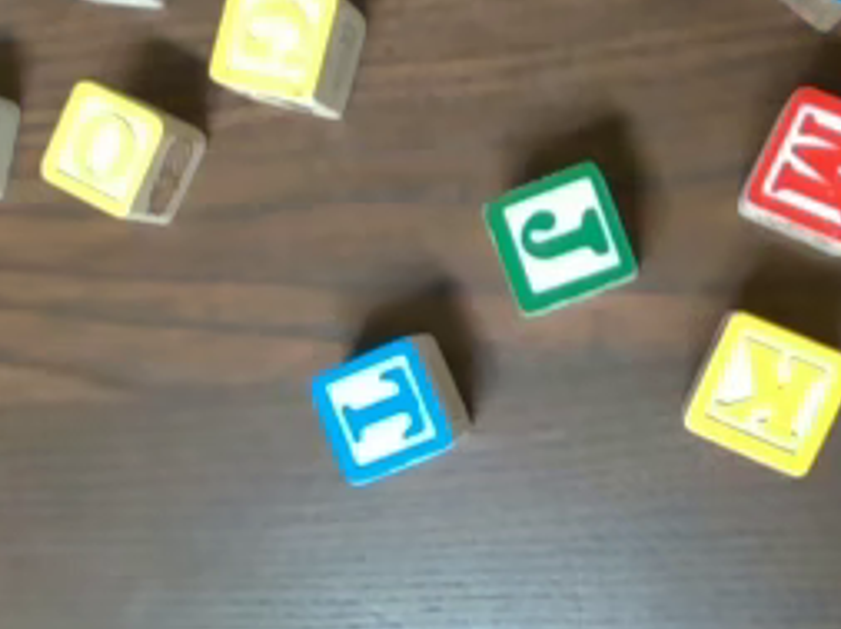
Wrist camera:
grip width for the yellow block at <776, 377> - 3.0 cm
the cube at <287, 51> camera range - 28.2 cm
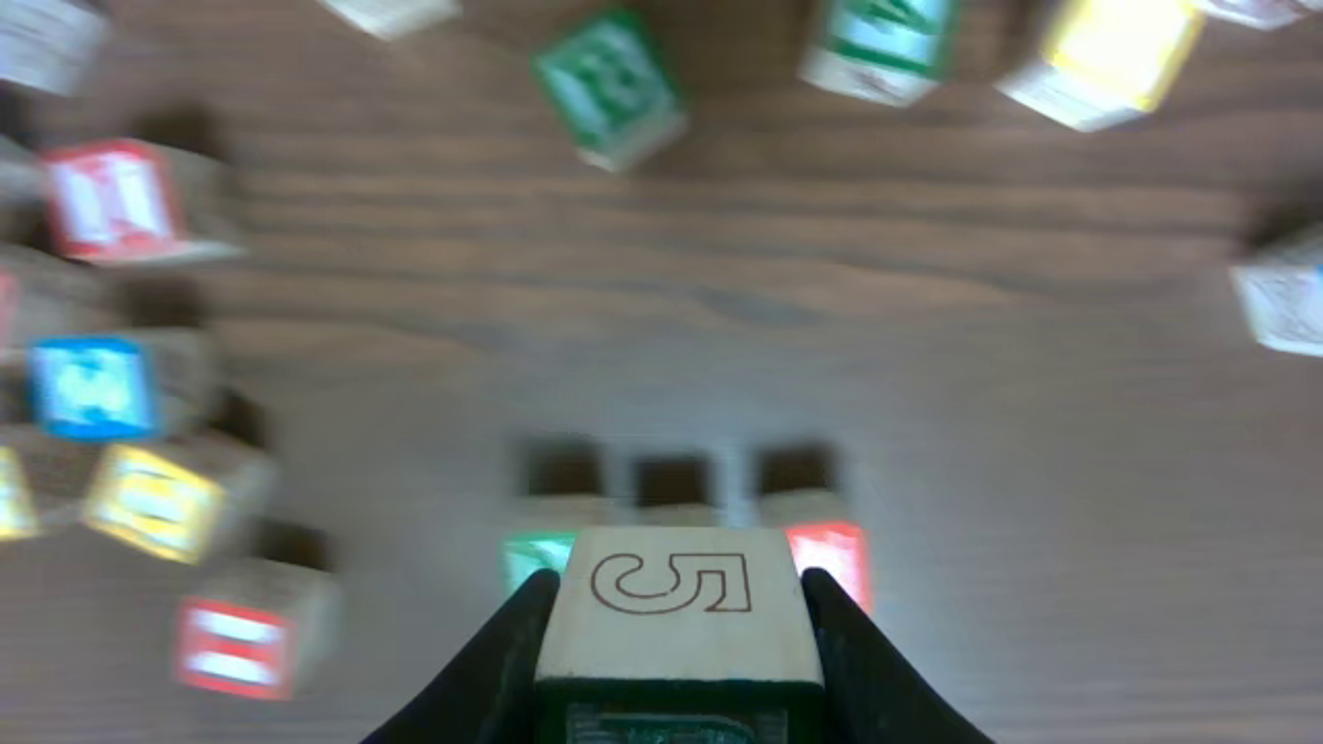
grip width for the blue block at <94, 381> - 3.4 cm
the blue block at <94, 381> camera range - 19.7 cm
